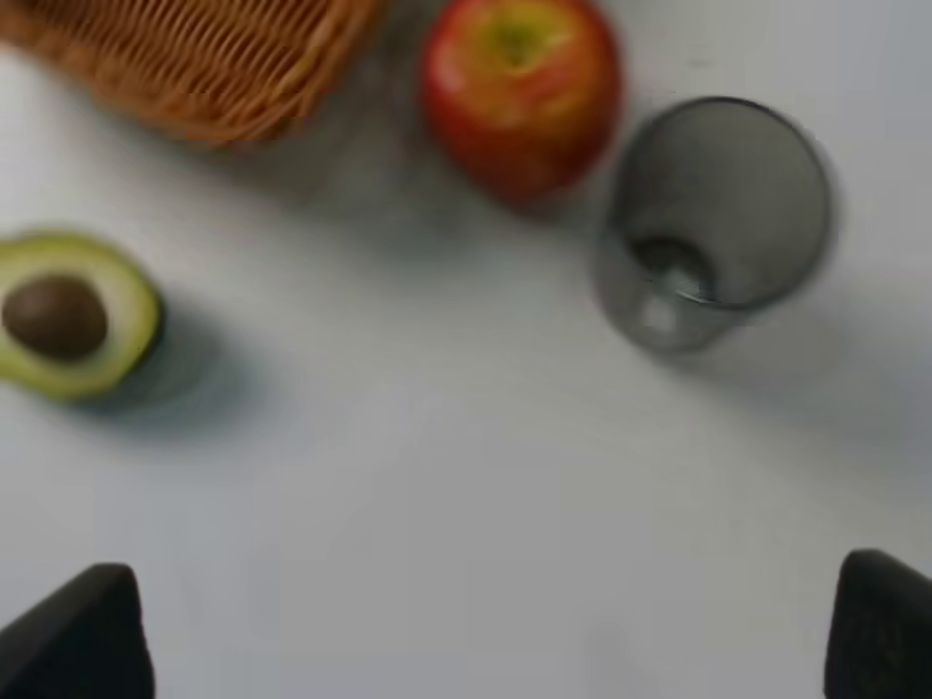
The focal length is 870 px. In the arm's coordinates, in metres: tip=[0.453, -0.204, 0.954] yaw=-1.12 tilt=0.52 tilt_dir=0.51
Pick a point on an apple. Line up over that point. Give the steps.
Apple: pixel (520, 88)
Going straight down, the gripper lands at: (495, 507)
Gap right in the image ≈ 0.011 m
Gap up in the image ≈ 0.150 m
Image right, in the arm's axes = (cos(yaw), sin(yaw)) = (cos(-1.12), sin(-1.12)) = (0.436, -0.900)
Image up, in the arm's axes = (-sin(yaw), cos(yaw)) = (0.900, 0.436)
Move = gap right × image right + gap up × image up = 0.011 × (0.436, -0.900) + 0.150 × (0.900, 0.436) = (0.140, 0.056) m
Goal = tip + move = (0.453, -0.204) + (0.140, 0.056) = (0.593, -0.148) m
Distance to move = √(0.140² + 0.056²) = 0.151 m
Lined up before the move (within 0.02 m)? 0.151 ≥ 0.02, so no
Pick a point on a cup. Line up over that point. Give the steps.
Cup: pixel (714, 219)
Going straight down, the gripper lands at: (495, 507)
Gap right in the image ≈ 0.089 m
Gap up in the image ≈ 0.113 m
Image right, in the arm's axes = (cos(yaw), sin(yaw)) = (cos(-1.12), sin(-1.12)) = (0.436, -0.900)
Image up, in the arm's axes = (-sin(yaw), cos(yaw)) = (0.900, 0.436)
Move = gap right × image right + gap up × image up = 0.089 × (0.436, -0.900) + 0.113 × (0.900, 0.436) = (0.141, -0.031) m
Goal = tip + move = (0.453, -0.204) + (0.141, -0.031) = (0.594, -0.235) m
Distance to move = √(0.141² + (-0.031)²) = 0.144 m
Lined up before the move (within 0.02 m)? 0.144 ≥ 0.02, so no
